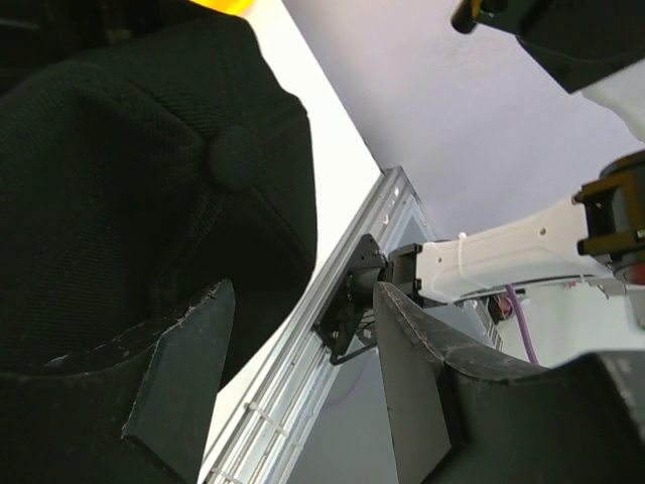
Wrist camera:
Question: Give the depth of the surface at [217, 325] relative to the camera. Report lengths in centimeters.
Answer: 12.7cm.

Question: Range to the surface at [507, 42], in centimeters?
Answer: 55.6cm.

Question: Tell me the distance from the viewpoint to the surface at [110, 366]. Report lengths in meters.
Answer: 0.069m.

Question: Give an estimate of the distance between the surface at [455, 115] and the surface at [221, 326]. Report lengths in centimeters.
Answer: 63.5cm.

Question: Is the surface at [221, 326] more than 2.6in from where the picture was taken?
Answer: Yes.

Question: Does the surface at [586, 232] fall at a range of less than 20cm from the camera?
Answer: No.

